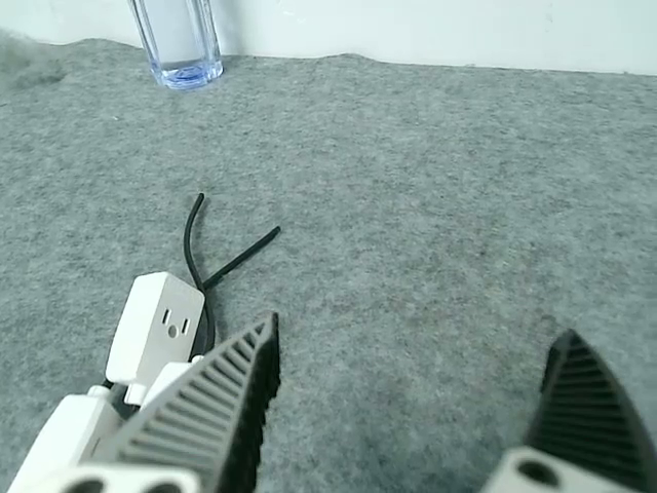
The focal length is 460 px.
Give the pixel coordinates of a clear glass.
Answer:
(180, 42)

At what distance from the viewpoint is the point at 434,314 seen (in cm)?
23.9

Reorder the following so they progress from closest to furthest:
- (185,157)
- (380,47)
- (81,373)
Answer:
(81,373)
(185,157)
(380,47)

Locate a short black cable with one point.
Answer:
[188, 236]

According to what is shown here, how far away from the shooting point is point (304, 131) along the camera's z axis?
0.355 meters

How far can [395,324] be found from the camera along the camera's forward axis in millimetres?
236

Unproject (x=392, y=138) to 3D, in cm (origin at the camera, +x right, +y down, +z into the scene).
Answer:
(4.9, -8.2, 34.5)

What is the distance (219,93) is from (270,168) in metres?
0.119

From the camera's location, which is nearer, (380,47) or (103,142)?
(103,142)

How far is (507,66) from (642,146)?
13.5 cm

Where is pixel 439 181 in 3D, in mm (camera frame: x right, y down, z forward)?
(76, -44, 310)

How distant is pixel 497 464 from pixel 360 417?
2.29 inches

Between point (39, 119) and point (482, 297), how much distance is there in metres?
0.371

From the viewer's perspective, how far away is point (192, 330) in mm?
219

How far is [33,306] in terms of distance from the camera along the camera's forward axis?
25.0cm

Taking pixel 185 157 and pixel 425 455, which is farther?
pixel 185 157

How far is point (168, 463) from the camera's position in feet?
0.254

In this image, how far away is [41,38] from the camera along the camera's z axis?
0.478 meters

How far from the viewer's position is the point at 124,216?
0.299m
